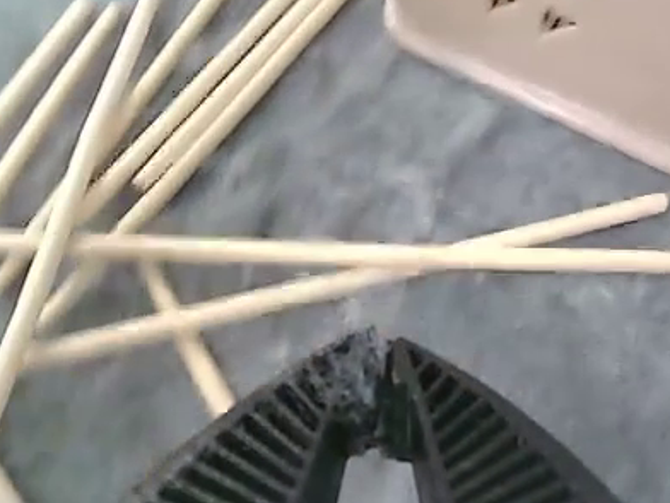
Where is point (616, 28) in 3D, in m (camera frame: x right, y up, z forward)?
(0.068, 0.054, 0.182)

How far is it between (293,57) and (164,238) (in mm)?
67

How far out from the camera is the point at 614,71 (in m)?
0.194

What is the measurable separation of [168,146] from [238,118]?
21 mm

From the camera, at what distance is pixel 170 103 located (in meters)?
0.235

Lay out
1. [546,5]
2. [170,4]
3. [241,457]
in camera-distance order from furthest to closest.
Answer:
[170,4], [546,5], [241,457]

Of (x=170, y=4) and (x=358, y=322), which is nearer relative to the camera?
(x=358, y=322)

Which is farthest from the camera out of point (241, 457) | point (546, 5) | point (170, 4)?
point (170, 4)

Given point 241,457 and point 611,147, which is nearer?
point 241,457

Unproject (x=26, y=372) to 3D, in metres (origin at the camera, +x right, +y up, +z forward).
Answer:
(-0.077, -0.030, 0.206)

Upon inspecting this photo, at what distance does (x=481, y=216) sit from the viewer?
0.205 m

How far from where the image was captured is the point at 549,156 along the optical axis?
0.209 meters

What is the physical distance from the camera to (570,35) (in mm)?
194

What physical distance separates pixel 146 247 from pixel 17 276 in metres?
0.035

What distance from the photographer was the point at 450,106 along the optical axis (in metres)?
0.221

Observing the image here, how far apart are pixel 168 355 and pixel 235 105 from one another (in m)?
0.073

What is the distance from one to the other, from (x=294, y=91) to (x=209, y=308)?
0.070 meters

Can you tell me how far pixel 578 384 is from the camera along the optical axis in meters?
0.183

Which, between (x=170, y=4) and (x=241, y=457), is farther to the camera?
(x=170, y=4)

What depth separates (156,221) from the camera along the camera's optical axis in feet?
0.717

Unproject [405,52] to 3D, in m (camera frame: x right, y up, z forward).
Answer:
(0.021, 0.060, 0.231)

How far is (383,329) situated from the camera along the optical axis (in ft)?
0.644
